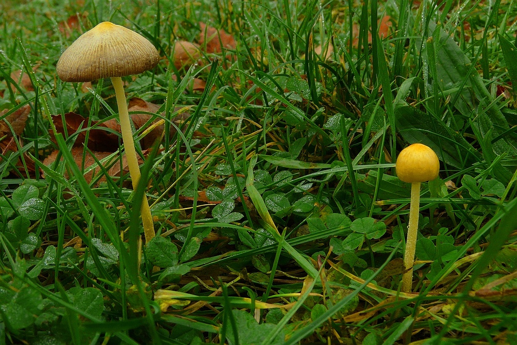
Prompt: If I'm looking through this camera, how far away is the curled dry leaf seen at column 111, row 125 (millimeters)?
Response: It's about 274 mm away.

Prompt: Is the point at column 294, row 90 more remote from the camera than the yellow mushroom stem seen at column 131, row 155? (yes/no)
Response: yes

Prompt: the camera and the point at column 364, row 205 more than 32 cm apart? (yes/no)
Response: no

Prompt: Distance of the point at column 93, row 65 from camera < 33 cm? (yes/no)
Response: yes

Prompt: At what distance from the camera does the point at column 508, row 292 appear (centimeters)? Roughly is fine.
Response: Roughly 18 cm from the viewpoint.

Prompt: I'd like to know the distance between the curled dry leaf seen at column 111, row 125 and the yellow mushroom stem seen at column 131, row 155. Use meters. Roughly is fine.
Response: About 0.07 m apart.

